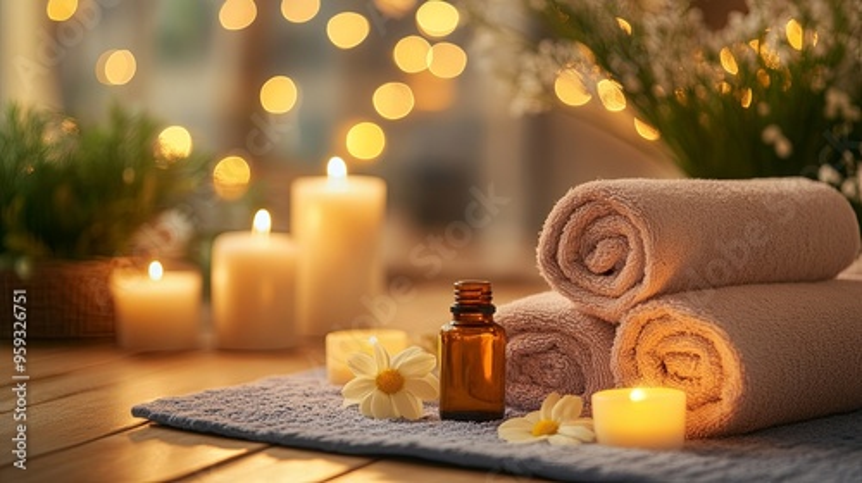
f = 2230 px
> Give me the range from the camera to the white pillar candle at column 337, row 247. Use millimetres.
Roughly 1690mm.
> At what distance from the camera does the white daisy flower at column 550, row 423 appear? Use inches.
Roughly 47.6in.
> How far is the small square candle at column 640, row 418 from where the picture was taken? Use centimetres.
Roughly 117.8cm.
